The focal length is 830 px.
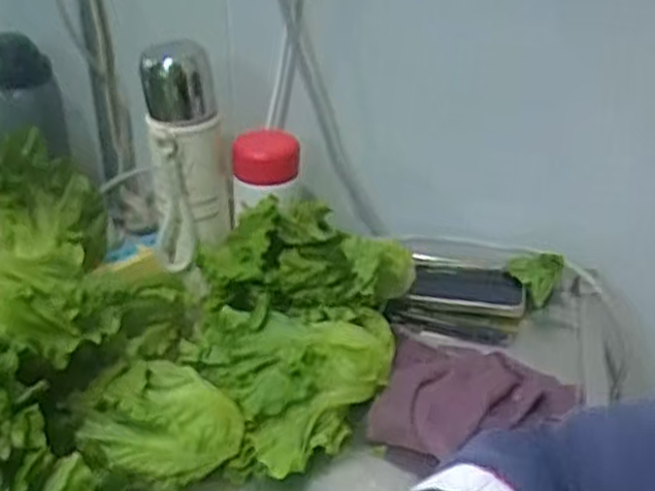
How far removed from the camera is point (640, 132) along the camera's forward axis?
738 mm

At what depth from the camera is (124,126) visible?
36.55 inches

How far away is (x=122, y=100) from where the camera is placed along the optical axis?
908 mm

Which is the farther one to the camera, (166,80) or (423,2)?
(166,80)

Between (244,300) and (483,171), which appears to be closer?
(244,300)

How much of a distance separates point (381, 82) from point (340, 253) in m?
0.18

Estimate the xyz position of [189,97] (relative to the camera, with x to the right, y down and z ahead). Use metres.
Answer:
(-0.126, -0.135, 0.750)

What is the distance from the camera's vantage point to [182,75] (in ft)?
2.42

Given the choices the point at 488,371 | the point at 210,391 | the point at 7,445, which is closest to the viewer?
the point at 7,445

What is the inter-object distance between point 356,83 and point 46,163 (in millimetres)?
322

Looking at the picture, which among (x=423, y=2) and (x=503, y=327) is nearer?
(x=423, y=2)

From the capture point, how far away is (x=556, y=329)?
87.6cm

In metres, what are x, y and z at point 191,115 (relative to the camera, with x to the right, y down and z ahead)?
(-0.126, -0.121, 0.763)

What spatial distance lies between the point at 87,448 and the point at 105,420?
24mm

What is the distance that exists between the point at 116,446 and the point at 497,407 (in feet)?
0.98

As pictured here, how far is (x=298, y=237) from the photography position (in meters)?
0.75

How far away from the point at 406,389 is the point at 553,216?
0.34m

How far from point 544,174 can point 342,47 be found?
23.7 cm

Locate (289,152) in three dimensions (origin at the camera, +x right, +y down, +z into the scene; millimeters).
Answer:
(-36, -88, 779)

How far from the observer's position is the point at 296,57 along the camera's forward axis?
83.4cm

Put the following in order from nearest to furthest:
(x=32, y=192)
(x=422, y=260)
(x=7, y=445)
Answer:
(x=7, y=445) < (x=32, y=192) < (x=422, y=260)

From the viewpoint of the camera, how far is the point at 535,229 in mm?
946

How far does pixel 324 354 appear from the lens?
2.221 ft
